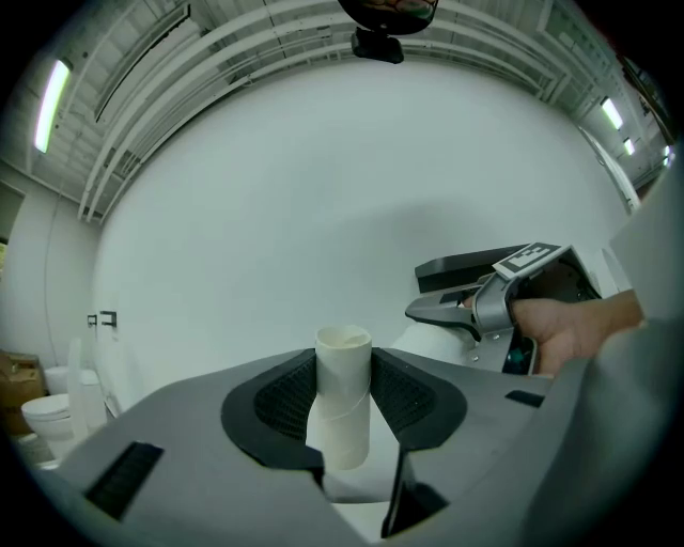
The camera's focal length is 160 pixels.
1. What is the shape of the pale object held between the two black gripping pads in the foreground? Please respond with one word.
Cylindrical
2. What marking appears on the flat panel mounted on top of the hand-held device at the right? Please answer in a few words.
A black-and-white blocky square marker
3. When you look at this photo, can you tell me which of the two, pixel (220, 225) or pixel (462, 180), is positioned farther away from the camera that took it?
pixel (220, 225)
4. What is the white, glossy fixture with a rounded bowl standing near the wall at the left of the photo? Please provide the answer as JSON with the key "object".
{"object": "toilet"}
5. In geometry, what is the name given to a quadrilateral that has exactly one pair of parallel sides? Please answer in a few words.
A trapezoid (or trapezium)
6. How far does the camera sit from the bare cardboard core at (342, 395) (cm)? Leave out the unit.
8.7
